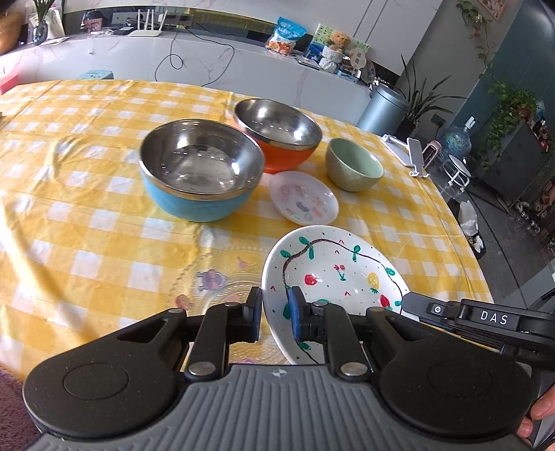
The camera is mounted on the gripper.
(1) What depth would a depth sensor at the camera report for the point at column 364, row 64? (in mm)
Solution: Approximately 1387 millimetres
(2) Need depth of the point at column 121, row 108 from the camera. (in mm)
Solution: Approximately 345 millimetres
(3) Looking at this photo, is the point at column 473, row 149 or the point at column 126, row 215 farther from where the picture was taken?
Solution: The point at column 473, row 149
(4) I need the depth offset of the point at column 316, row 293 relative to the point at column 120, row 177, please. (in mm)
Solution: Approximately -81 millimetres
